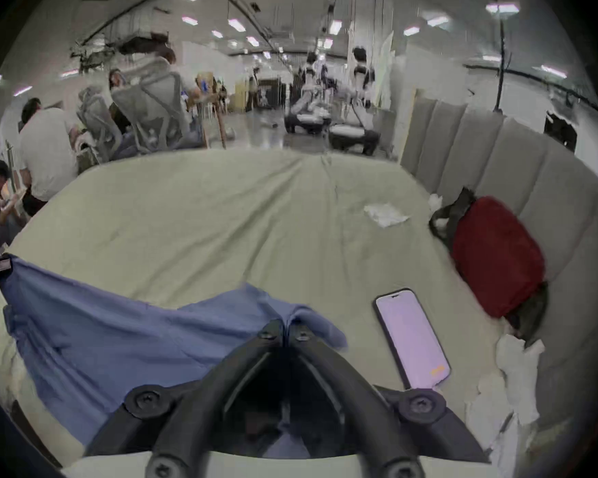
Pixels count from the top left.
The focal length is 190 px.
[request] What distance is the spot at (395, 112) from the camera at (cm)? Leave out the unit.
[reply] 220.9
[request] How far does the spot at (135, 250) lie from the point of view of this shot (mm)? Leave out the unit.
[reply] 303
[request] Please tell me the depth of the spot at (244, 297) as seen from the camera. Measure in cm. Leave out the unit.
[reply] 24.4
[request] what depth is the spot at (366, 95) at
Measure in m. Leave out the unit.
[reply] 2.085
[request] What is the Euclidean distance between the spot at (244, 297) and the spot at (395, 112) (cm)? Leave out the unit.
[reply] 311.3
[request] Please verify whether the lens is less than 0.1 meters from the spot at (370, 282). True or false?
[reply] false
